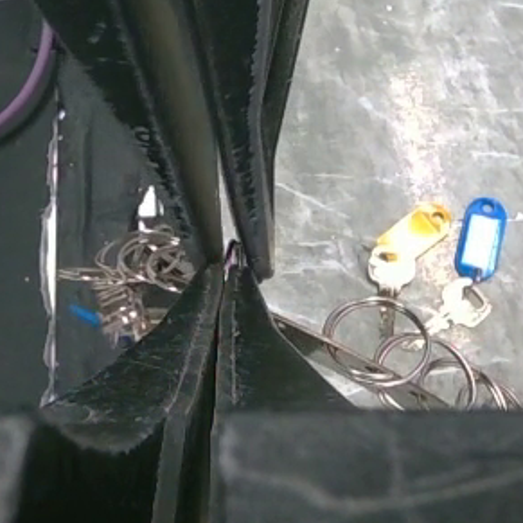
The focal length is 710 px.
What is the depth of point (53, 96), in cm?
45.7
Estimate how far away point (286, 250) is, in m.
0.41
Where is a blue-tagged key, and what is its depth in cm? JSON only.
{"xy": [484, 220], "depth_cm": 39.6}
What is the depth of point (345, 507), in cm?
3.1
